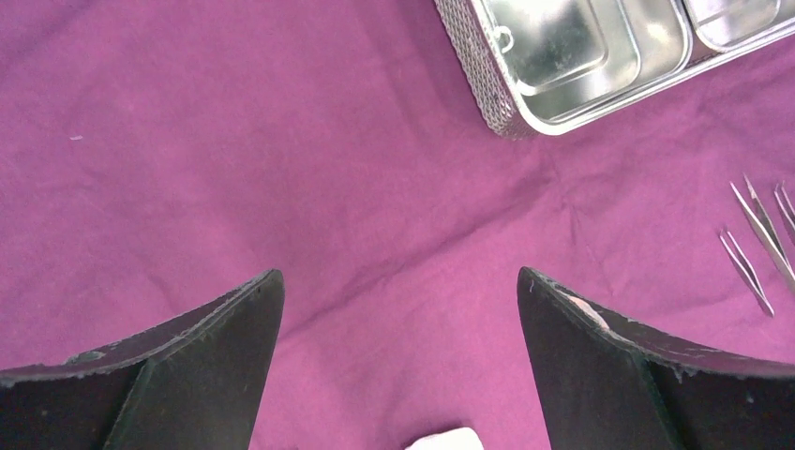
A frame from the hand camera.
[INFO] axial distance tip to the tweezers at (x=757, y=216): 16.6 centimeters
[INFO] the cloth at (x=244, y=136) lateral position vs fingertips: 11.3 centimeters to the left
[INFO] the tweezers at (x=757, y=216) left-right relation to gripper: right
